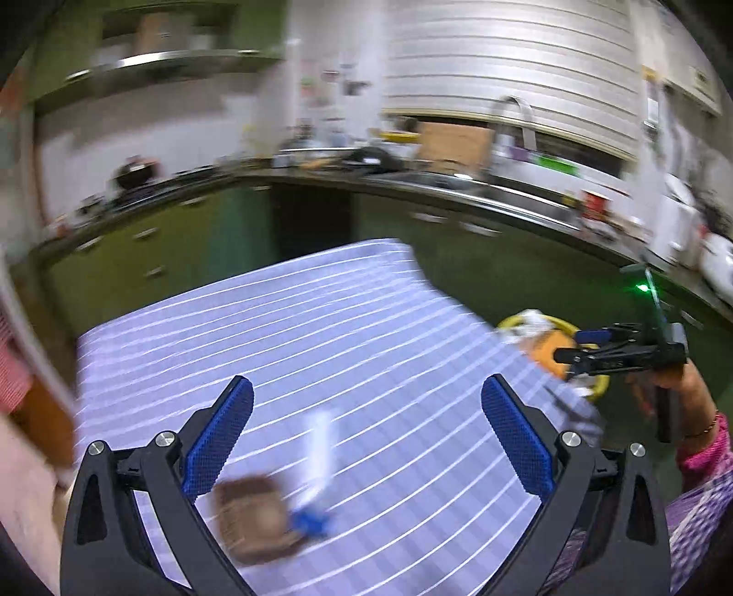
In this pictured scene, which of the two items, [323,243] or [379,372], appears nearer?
[379,372]

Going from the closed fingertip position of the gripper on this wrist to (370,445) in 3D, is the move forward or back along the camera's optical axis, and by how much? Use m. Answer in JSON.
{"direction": "forward", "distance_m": 0.116}

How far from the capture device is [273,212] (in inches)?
54.46

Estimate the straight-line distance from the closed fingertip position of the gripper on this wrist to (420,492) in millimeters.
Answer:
160

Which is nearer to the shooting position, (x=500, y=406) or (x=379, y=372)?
(x=500, y=406)

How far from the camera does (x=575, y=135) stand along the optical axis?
841 millimetres

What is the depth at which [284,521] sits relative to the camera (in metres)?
0.17

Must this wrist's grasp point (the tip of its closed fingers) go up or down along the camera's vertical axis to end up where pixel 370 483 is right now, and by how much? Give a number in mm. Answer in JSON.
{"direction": "down", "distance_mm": 126}

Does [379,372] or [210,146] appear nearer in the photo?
[379,372]

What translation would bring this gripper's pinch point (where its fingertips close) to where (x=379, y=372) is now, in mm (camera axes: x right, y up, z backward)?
(18, -49, -198)

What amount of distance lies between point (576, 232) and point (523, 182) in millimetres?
560

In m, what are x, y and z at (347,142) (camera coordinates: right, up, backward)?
(-0.100, 0.947, -1.479)

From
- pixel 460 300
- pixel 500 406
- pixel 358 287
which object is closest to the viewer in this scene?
pixel 500 406

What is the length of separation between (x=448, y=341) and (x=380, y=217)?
0.72 meters

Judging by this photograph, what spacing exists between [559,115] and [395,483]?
1.49m

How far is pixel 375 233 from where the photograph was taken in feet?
3.43

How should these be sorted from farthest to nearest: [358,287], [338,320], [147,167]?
[147,167] > [358,287] > [338,320]

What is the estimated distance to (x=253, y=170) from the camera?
4.882ft

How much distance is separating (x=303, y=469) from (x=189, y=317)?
1.027ft

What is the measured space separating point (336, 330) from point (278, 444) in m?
0.18

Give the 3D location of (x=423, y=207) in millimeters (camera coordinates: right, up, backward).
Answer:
(192, 310, -875)

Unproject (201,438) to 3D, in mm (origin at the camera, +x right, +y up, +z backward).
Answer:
(-50, -42, -68)

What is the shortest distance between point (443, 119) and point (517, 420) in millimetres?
1563

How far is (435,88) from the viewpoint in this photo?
1.13 meters

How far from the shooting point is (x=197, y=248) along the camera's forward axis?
137.7 cm

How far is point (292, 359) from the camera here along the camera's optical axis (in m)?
0.34

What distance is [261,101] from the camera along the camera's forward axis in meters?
1.64
